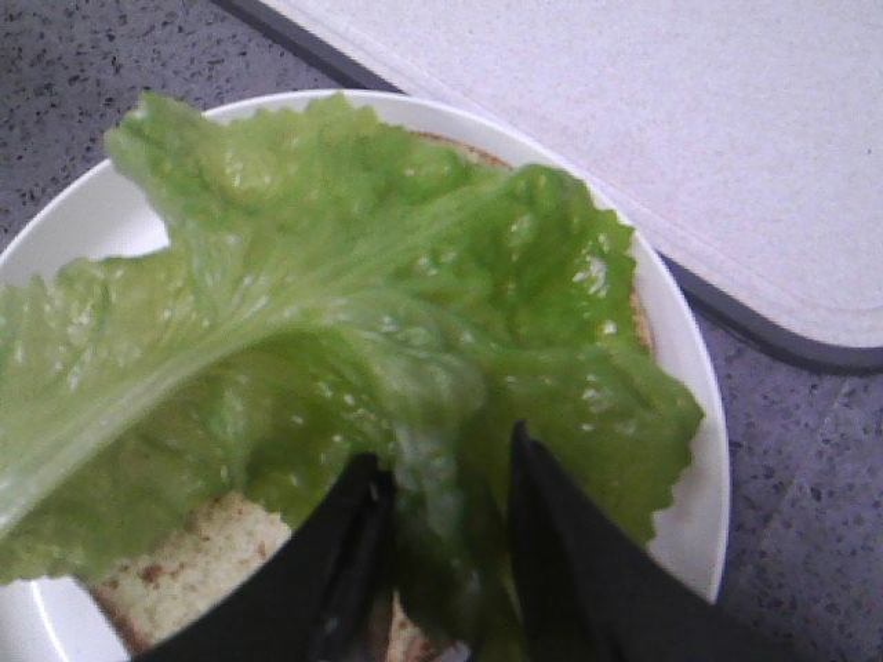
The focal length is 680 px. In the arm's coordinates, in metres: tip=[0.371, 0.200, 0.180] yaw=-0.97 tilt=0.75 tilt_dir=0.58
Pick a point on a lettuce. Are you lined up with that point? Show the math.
Lettuce: at (346, 290)
Spot straight below the gripper: (455, 501)
Gap right in the image ≈ -0.017 m
Gap up in the image ≈ 0.034 m
Image right, in the arm's axes = (cos(yaw), sin(yaw)) = (cos(-0.97), sin(-0.97)) = (0.565, -0.825)
Image up, in the arm's axes = (-sin(yaw), cos(yaw)) = (0.825, 0.565)
Move = gap right × image right + gap up × image up = -0.017 × (0.565, -0.825) + 0.034 × (0.825, 0.565) = (0.018, 0.033) m
New position = tip + move = (0.371, 0.200) + (0.018, 0.033) = (0.389, 0.233) m
Distance to move = √(0.018² + 0.033²) = 0.038 m
Lined up (within 0.02 m)? 0.038 ≥ 0.02, so no
